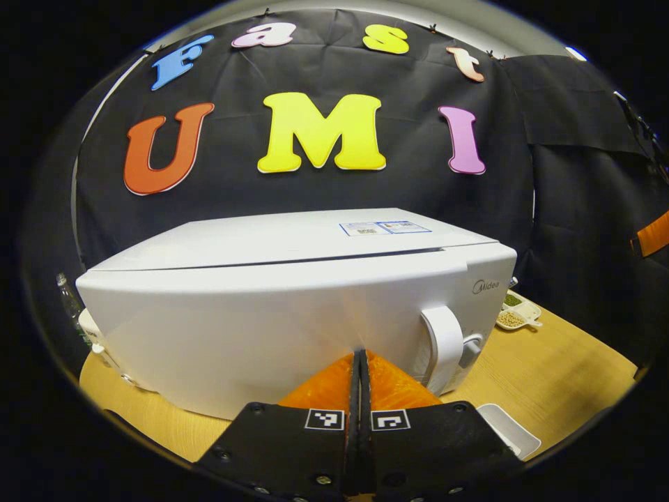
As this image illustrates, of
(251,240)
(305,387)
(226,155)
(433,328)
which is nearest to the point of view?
(305,387)

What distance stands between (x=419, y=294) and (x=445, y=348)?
1.70 inches

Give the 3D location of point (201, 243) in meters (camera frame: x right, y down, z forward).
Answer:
(-0.130, -0.008, 0.189)

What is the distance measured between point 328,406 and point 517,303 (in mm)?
523

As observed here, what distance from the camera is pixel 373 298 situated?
0.407ft

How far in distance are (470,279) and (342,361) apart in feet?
0.35

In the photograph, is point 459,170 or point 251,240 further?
point 459,170

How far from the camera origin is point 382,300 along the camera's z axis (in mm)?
125

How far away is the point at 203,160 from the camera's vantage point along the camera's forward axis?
0.45 meters

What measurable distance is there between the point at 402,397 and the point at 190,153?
652 millimetres

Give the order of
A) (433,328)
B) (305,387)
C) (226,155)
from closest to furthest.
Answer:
(305,387), (433,328), (226,155)

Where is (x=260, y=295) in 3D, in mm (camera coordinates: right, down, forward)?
(-41, 27, 114)

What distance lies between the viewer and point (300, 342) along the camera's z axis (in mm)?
127

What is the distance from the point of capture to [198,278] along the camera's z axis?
0.12 metres

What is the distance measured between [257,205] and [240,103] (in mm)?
338

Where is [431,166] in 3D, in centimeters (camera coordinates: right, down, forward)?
(28.0, -28.9, 57.2)

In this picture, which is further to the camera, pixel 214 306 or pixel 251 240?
pixel 251 240

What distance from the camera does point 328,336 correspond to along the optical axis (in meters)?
0.13

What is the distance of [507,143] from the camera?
55.2 cm

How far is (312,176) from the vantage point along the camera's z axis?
53.5cm

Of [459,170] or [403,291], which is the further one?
[459,170]

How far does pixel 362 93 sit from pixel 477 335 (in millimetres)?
702

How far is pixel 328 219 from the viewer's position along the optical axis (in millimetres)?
273
